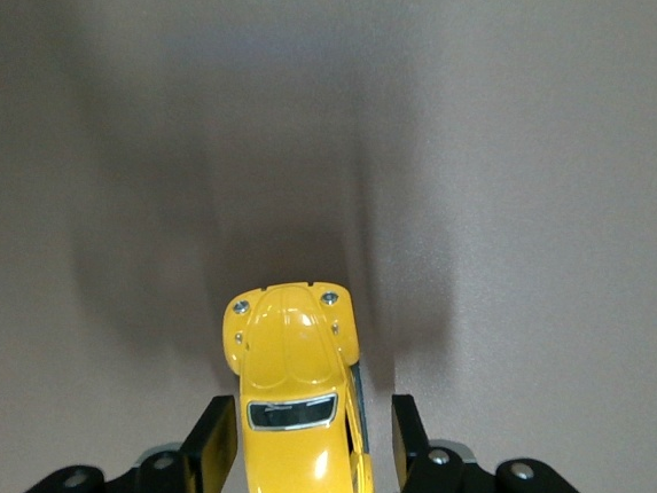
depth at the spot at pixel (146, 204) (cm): 17
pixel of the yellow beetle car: (297, 400)
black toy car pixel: not visible
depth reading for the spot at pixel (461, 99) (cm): 16
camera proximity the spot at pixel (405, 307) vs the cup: cup not visible
